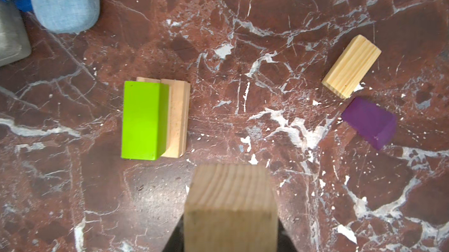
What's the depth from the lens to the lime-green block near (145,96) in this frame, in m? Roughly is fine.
~0.18 metres
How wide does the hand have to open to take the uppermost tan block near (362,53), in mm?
~33 millimetres
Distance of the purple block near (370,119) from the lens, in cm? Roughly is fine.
~23 centimetres
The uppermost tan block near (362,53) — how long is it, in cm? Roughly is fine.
~6 centimetres
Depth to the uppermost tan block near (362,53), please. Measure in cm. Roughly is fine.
~23 centimetres
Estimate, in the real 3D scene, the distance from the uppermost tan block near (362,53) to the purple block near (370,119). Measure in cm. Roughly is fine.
~7 centimetres
